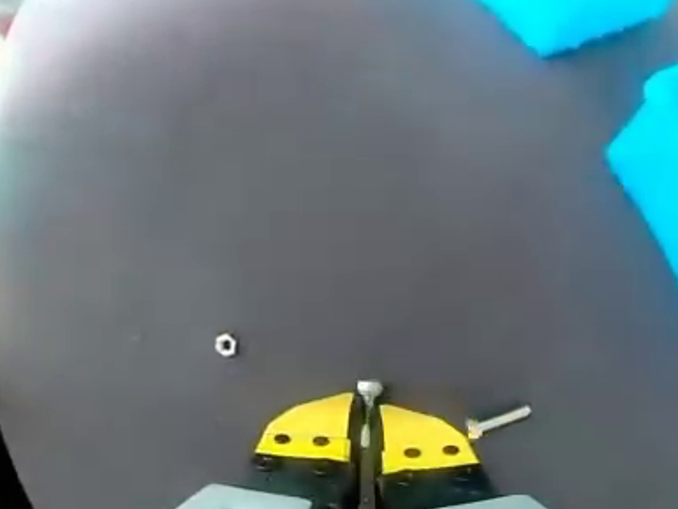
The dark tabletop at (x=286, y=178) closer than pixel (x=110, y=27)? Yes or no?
Yes
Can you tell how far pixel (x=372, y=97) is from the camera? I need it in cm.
15.3 centimeters
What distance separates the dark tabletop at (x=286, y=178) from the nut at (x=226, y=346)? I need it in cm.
7.0 centimeters
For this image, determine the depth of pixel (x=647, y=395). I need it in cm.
11.1 centimeters
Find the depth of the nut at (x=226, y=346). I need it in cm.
13.3 centimeters
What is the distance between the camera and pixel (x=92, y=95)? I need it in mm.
175 millimeters
